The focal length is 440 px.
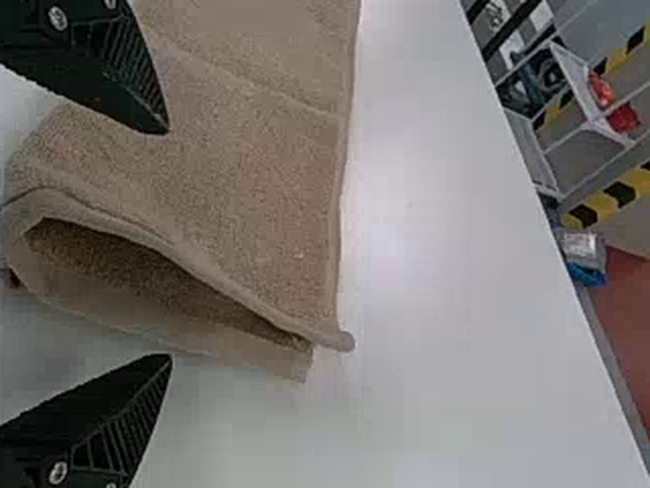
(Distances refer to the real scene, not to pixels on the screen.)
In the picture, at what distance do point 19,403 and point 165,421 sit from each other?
57mm

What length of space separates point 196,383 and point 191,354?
0.046 feet

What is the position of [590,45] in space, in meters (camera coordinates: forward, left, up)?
(2.243, -1.398, 1.046)

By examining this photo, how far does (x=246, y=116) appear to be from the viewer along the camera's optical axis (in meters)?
0.314

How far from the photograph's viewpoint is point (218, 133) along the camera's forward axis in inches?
11.57

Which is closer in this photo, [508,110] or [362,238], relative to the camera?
[362,238]

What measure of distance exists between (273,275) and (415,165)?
198 mm

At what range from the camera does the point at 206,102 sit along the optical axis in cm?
30.3

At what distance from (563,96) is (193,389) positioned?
104.42 inches

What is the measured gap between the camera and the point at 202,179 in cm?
26.8

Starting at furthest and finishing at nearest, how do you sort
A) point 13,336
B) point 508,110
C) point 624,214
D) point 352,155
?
1. point 508,110
2. point 624,214
3. point 352,155
4. point 13,336

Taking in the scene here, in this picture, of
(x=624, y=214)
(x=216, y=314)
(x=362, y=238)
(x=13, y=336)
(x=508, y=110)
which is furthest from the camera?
(x=508, y=110)

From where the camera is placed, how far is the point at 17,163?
0.691 ft

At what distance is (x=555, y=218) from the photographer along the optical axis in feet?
7.216

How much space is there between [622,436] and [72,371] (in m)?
0.392

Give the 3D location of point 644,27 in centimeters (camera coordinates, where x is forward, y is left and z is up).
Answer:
(199.7, -151.2, 102.4)

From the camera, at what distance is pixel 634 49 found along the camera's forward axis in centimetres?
202.1

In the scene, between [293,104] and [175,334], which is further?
[293,104]

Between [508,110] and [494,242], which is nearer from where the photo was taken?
[494,242]

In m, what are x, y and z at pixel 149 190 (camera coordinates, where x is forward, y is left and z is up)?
(0.245, 0.096, 0.030)

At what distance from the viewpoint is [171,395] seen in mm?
208

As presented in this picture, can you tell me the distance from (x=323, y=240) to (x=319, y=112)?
0.123m

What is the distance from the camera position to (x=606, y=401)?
1.158 feet
